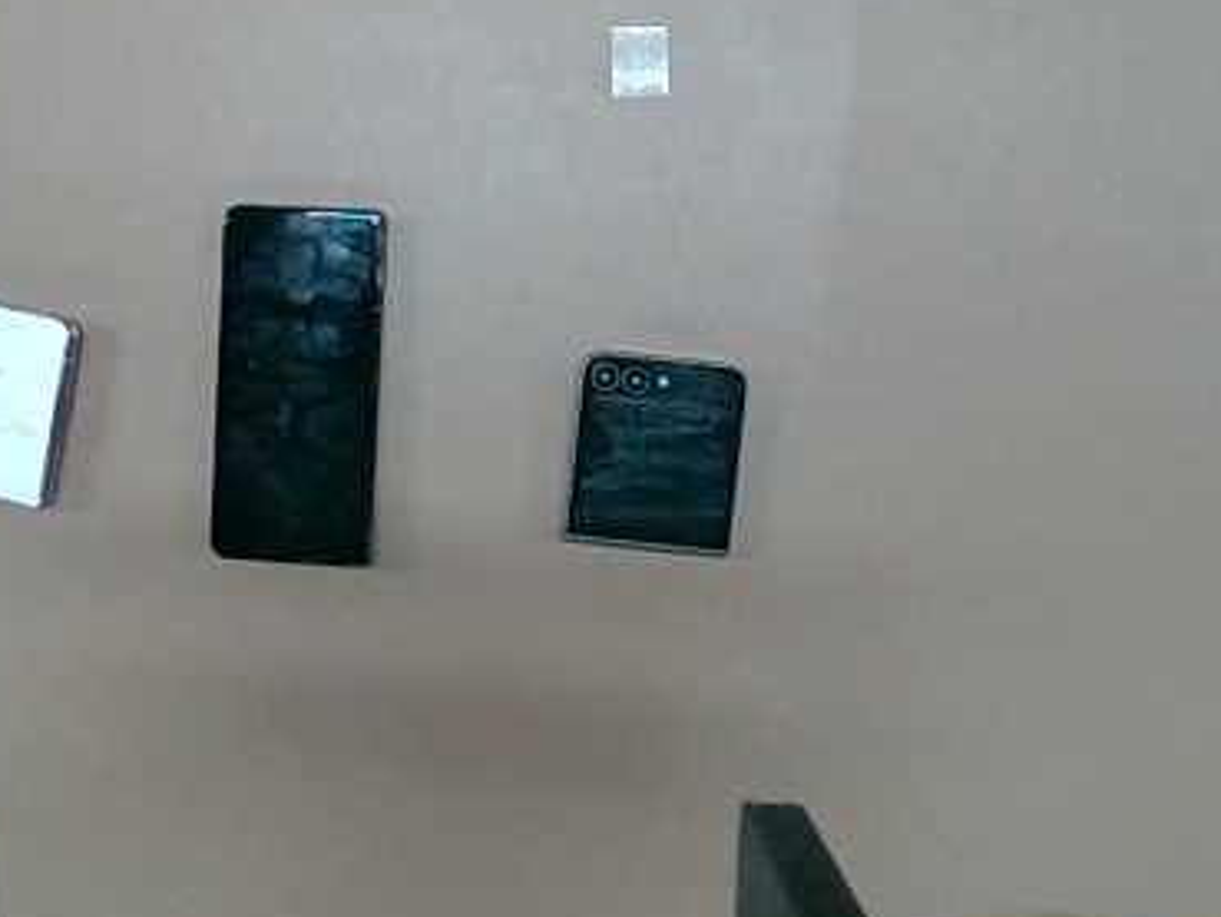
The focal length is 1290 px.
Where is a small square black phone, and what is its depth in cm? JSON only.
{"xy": [656, 438], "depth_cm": 55.5}
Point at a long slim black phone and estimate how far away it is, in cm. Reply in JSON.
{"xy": [296, 388], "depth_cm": 56.7}
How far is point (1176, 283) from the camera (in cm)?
54.4
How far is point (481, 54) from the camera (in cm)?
55.6
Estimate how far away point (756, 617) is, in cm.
56.3
